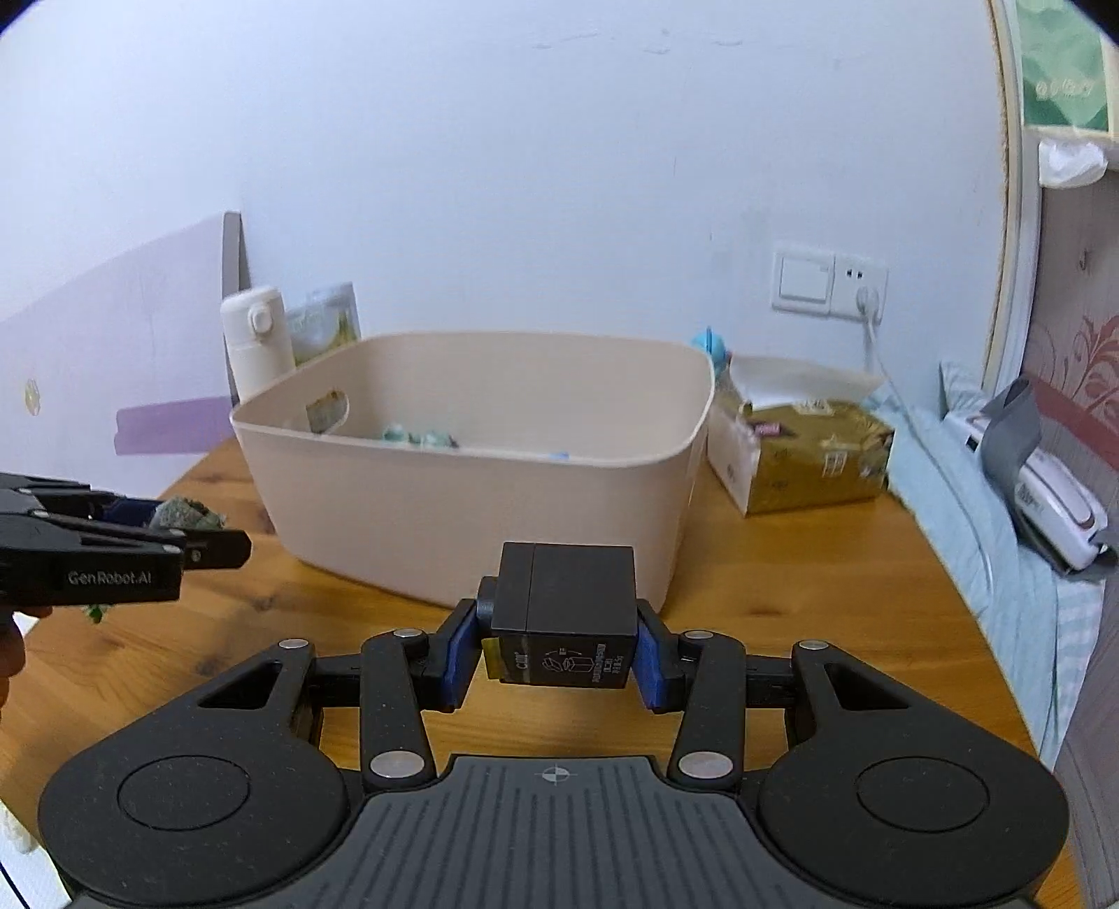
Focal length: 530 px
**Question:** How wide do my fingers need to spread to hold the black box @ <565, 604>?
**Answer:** 33 millimetres

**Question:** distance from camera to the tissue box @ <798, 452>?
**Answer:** 343 millimetres

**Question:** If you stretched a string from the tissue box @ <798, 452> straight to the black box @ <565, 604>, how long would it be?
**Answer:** 287 millimetres

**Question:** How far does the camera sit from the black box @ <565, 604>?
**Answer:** 119 millimetres

